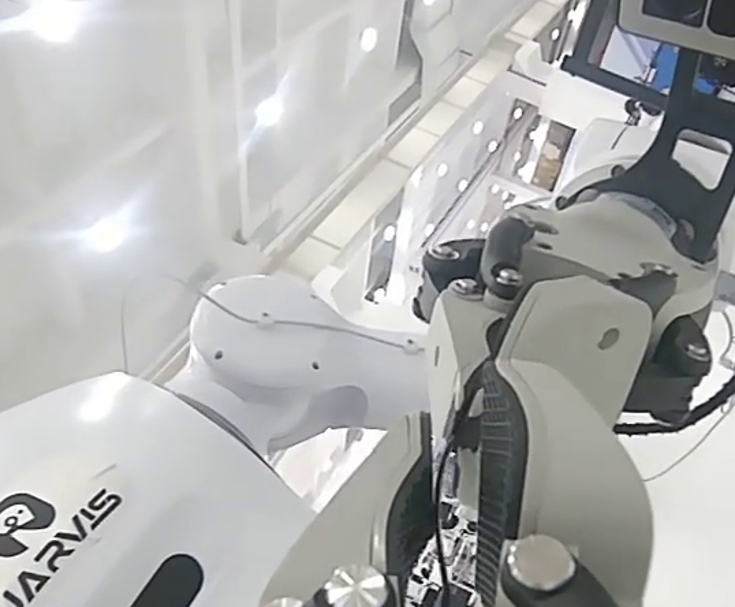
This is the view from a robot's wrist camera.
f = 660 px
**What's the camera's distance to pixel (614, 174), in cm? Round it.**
about 25 cm

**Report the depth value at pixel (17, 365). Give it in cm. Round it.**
about 390 cm

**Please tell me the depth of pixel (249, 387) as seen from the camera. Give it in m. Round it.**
about 0.49 m

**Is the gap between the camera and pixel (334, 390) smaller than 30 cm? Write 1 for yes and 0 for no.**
0

